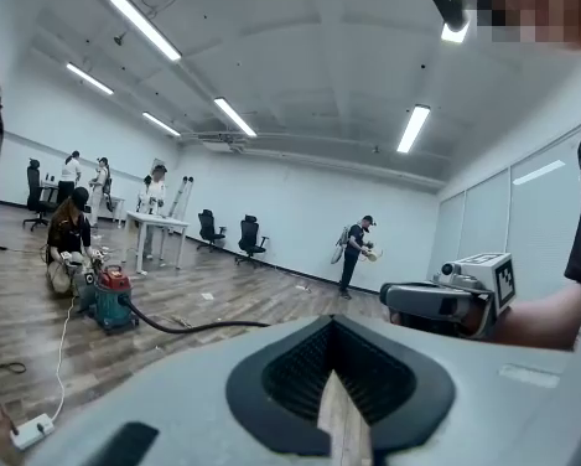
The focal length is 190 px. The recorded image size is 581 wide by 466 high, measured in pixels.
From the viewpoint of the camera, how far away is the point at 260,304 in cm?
244.4

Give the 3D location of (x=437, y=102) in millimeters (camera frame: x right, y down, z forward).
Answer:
(2294, -2172, 2048)

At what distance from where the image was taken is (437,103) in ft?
6.810

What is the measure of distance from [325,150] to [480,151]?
3.154 metres

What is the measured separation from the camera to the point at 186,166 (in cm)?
573.9

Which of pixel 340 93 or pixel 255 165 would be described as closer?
pixel 340 93

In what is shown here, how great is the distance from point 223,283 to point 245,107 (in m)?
3.804

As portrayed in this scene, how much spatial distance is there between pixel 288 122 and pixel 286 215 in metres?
2.277

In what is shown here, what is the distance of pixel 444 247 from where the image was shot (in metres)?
2.730

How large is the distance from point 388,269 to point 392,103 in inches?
132.04

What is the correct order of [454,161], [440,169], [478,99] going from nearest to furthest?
1. [478,99]
2. [454,161]
3. [440,169]

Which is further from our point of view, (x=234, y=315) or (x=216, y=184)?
(x=216, y=184)

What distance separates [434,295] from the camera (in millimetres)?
149

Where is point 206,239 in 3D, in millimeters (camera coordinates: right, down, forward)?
(-2228, 184, 4909)

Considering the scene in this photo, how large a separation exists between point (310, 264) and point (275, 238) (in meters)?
1.048

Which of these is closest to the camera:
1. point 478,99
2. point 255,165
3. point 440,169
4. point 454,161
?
point 478,99

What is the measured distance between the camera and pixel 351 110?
10.502ft

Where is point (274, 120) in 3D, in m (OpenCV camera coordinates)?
(-0.482, -2.754, 4.263)

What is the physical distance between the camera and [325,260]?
4.156 meters

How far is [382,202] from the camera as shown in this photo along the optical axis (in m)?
3.804

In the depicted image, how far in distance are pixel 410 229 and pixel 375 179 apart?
4.637ft

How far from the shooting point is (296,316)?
2278 millimetres

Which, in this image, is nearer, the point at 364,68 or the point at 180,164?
the point at 364,68
